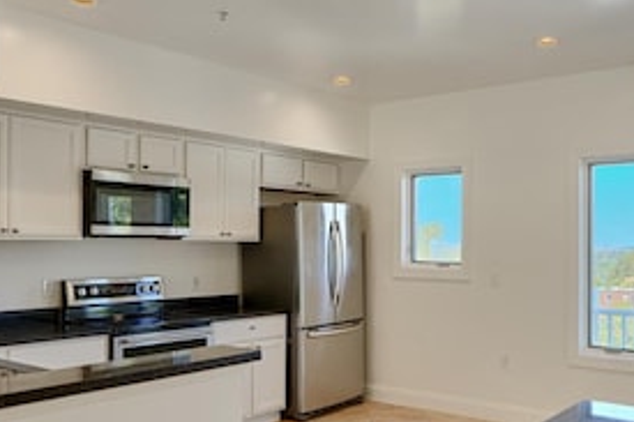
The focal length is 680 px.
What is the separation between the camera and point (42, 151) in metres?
4.06

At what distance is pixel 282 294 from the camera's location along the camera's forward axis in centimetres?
517

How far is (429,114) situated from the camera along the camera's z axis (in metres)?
5.45

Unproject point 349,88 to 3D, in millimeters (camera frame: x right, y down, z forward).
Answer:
(271, -928, 5265)

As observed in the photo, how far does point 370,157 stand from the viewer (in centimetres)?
581

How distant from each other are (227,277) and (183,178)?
114 centimetres

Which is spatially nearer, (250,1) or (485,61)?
(250,1)

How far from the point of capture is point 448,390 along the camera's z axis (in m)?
5.20

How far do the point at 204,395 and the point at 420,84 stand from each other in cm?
362

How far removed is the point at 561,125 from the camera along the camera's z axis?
471 centimetres

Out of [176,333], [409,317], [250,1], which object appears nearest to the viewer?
[250,1]

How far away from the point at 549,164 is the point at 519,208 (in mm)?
389

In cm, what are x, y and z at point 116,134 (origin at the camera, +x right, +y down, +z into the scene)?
(-121, -46, 439)

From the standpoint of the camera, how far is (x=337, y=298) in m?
5.36

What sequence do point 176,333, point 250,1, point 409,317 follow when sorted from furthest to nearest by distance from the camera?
point 409,317, point 176,333, point 250,1

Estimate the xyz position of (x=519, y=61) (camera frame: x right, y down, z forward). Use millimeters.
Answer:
(1345, -978, 4376)

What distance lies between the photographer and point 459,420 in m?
4.95

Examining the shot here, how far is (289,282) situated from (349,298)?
62 cm

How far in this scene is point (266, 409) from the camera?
4.92m

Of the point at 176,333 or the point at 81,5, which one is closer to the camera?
the point at 81,5

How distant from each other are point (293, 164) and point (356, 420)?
207 centimetres

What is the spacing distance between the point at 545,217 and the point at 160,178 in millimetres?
2676

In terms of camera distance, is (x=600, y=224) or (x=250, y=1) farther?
(x=600, y=224)
